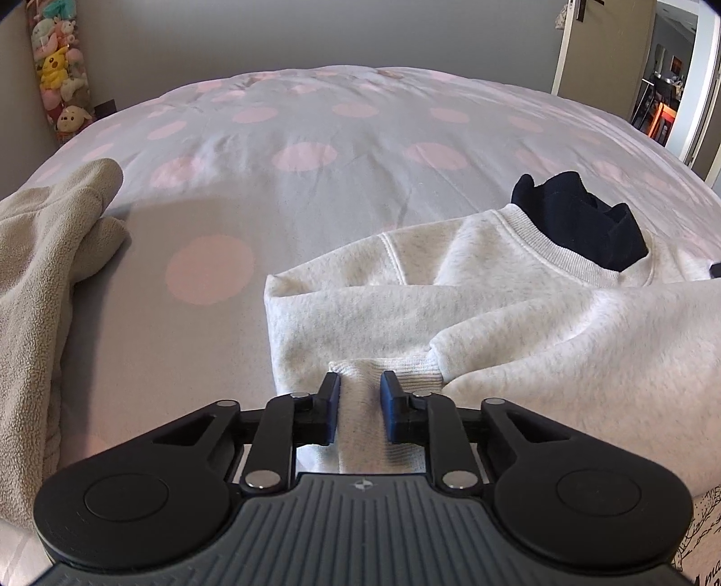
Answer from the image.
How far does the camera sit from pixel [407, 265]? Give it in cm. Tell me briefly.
21.8 cm, roughly.
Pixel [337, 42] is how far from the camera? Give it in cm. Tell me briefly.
It's about 115.6 cm away.
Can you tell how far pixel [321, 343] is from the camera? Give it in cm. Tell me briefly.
I'd say 16.4 cm.
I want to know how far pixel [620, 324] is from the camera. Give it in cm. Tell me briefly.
Pixel [620, 324] sits about 15.3 cm away.
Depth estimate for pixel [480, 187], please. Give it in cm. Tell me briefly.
It's 31.7 cm away.
